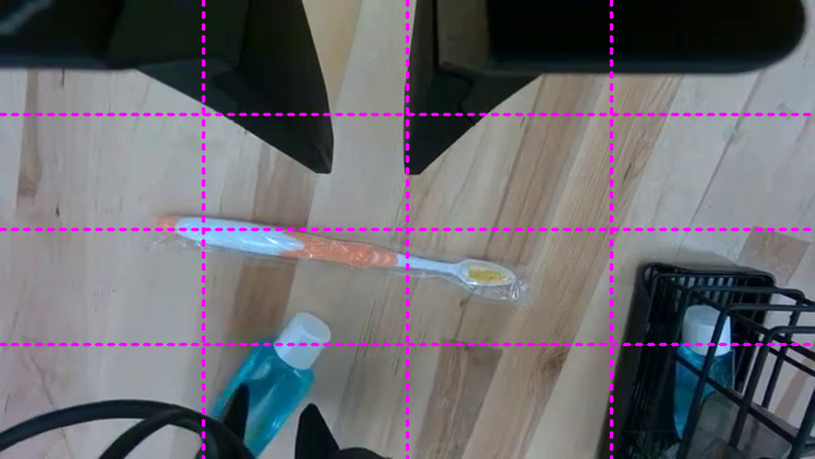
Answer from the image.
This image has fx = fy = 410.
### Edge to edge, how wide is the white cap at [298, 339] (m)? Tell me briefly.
Approximately 0.023m.

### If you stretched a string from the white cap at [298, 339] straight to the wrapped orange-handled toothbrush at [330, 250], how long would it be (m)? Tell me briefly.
Estimated: 0.048m.

